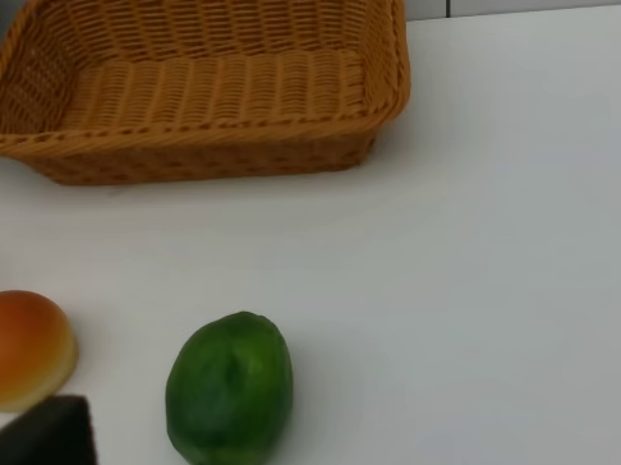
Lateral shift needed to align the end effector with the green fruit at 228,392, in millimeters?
69 millimeters to the left.

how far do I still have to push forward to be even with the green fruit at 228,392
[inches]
8.5 inches.

